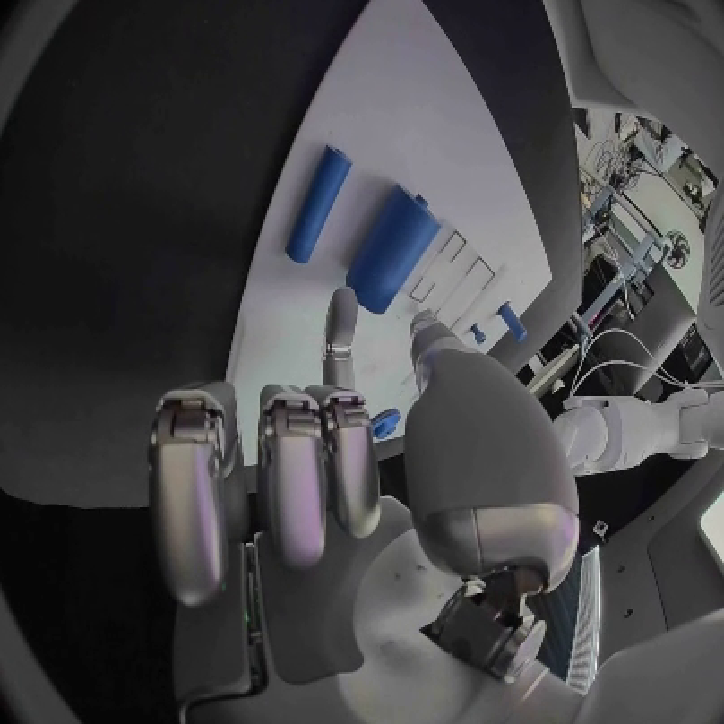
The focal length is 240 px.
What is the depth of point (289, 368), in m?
0.186
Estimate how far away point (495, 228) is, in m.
0.190
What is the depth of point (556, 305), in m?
0.435
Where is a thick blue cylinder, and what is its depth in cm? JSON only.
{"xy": [334, 165], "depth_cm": 9.5}
